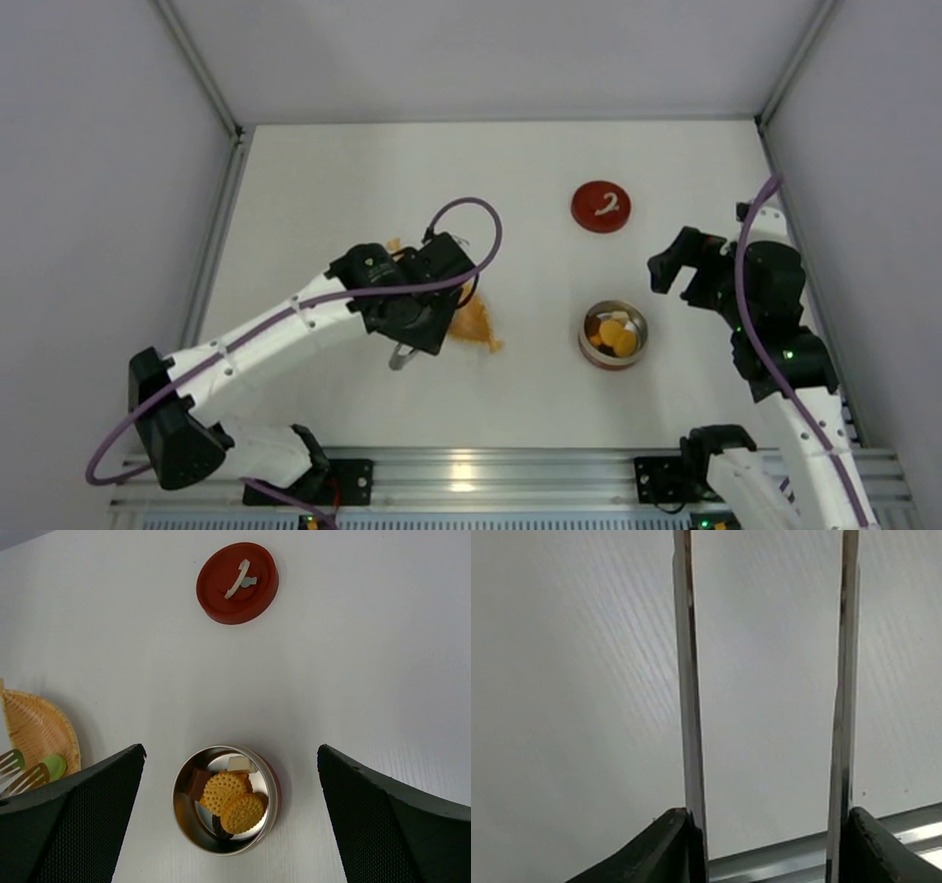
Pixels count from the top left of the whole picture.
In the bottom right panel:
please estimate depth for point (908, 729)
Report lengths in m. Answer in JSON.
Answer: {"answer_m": 0.292}
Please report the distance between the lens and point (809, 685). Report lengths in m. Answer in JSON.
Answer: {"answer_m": 0.293}
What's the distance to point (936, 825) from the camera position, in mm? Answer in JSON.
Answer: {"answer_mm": 312}
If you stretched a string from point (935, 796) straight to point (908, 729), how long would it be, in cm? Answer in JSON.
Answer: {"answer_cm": 4.7}
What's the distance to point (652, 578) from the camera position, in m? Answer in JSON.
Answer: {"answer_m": 0.286}
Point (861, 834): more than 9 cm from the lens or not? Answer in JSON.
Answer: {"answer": true}
